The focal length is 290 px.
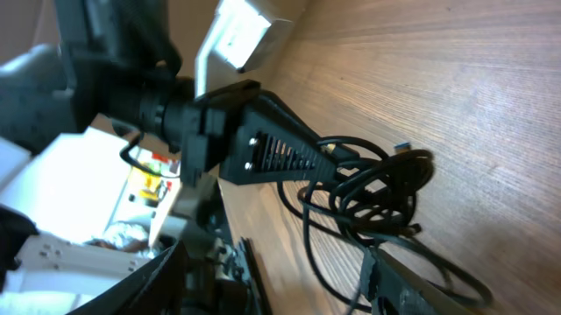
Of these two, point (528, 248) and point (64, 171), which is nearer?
point (528, 248)

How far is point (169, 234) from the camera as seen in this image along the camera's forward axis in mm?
2575

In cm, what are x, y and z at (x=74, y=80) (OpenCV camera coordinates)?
(-14.8, -5.5, 20.5)

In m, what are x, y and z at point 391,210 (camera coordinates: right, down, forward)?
(0.080, 0.038, 0.199)

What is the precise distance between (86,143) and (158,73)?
2466 millimetres

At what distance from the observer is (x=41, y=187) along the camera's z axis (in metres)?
2.26

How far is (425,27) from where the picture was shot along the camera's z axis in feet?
1.32

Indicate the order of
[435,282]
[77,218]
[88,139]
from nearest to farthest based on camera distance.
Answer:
[435,282] → [88,139] → [77,218]

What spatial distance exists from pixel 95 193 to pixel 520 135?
278.4 centimetres

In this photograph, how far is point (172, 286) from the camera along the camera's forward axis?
8.3 centimetres

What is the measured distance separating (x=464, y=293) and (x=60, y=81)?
37.2 cm

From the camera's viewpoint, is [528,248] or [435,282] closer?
[528,248]

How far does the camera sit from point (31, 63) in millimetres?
203

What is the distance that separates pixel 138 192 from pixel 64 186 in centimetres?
58.1

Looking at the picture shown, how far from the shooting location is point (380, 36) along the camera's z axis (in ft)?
1.59

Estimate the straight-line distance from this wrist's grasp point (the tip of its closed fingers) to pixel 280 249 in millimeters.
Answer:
437

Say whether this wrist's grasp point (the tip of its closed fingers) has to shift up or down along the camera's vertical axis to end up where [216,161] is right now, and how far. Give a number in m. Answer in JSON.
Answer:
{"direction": "up", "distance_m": 0.032}

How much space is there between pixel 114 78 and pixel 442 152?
1.083ft

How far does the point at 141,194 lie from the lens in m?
2.37

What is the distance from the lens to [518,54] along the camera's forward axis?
0.925 feet

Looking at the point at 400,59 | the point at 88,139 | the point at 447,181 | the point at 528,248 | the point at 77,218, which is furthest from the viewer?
the point at 77,218

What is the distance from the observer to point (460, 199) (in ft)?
0.92

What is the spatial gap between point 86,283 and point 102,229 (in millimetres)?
2571

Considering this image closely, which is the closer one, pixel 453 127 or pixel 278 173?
pixel 278 173

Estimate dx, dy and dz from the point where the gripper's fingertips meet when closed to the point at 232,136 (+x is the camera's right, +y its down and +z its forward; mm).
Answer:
(-31, -49, 104)

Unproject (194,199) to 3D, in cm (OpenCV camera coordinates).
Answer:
(-73.5, 38.0, 250.4)

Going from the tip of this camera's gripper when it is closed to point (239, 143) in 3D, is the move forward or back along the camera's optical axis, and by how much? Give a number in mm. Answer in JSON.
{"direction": "forward", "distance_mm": 106}
